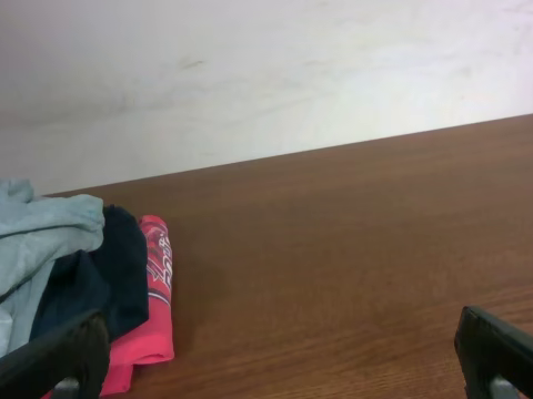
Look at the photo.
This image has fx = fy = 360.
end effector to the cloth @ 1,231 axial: 6.3 inches
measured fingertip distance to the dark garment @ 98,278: 8.7 inches
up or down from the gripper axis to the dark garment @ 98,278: down
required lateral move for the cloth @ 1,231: left
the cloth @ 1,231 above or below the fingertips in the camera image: above
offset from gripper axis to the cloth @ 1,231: left 8.4 inches, down 2.6 inches
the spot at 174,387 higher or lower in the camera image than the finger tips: lower
